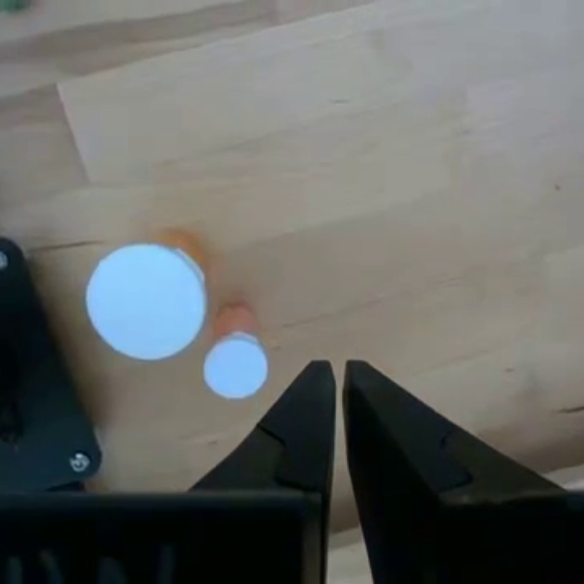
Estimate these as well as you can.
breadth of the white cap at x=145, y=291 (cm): 4.6
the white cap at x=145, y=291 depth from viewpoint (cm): 20.0
